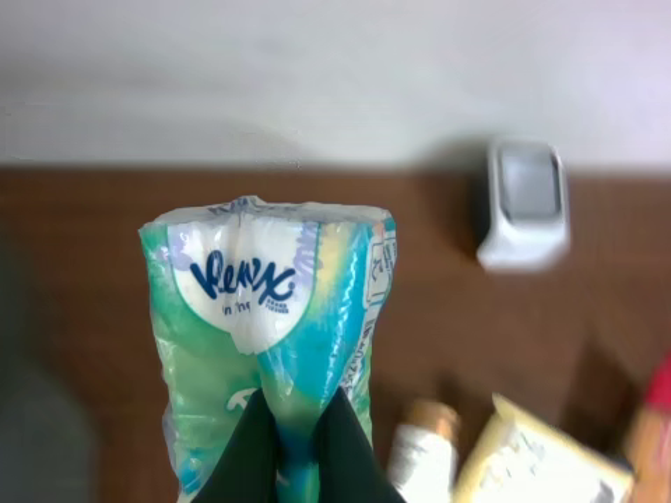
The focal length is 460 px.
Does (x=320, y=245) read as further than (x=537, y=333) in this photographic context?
No

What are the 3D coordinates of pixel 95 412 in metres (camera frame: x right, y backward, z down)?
(-0.222, -0.402, 0.149)

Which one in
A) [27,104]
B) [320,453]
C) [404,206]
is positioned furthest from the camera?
[404,206]

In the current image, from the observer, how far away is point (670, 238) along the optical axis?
0.64 m

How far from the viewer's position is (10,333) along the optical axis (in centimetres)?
41.6

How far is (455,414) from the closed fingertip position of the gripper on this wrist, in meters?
0.38

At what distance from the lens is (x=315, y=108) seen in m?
0.49

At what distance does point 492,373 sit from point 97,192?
48.4 cm

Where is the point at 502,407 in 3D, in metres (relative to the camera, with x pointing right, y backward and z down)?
(0.155, -0.432, 0.145)

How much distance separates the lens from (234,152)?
536 millimetres

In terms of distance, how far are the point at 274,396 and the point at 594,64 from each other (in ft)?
1.73

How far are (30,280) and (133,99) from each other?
0.699 feet

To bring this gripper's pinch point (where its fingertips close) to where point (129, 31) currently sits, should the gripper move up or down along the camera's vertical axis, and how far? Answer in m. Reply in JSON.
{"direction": "up", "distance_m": 0.223}

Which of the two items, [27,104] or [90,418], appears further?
[27,104]

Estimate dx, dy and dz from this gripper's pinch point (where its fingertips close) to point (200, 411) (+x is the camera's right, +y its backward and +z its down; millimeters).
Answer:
(-24, -10, 4)

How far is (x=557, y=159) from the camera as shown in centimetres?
53.4

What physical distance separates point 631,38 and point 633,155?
0.772 feet

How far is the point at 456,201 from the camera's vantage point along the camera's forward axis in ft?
1.95

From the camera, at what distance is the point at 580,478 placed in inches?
15.68

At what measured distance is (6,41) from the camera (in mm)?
367

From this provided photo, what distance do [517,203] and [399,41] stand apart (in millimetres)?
222

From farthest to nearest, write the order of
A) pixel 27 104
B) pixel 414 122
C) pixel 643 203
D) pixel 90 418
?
pixel 643 203
pixel 414 122
pixel 27 104
pixel 90 418

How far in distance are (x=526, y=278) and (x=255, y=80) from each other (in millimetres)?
387

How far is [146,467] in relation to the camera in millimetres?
391

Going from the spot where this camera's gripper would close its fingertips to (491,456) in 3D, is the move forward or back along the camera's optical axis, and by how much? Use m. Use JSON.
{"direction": "forward", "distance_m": 0.320}

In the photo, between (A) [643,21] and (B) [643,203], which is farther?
(B) [643,203]

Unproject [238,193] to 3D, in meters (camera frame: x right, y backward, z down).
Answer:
(-0.117, -0.536, -0.069)
